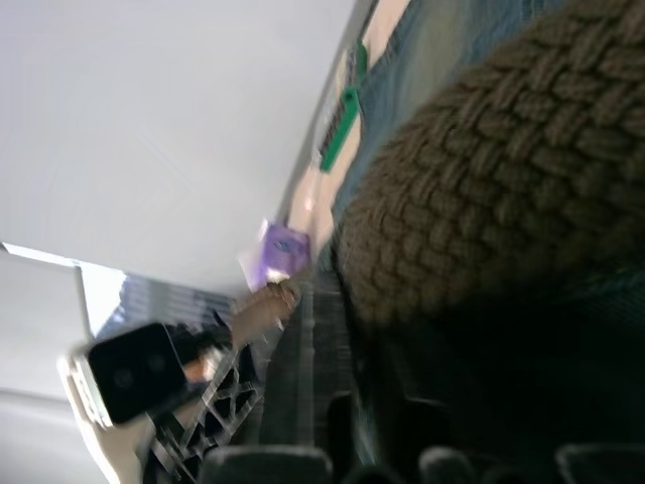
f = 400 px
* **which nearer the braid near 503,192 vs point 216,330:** The braid near 503,192.
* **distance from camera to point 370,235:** 0.074 meters.
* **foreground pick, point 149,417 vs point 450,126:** Point 450,126.
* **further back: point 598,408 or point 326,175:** Point 326,175.
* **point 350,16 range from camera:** 0.676 meters.
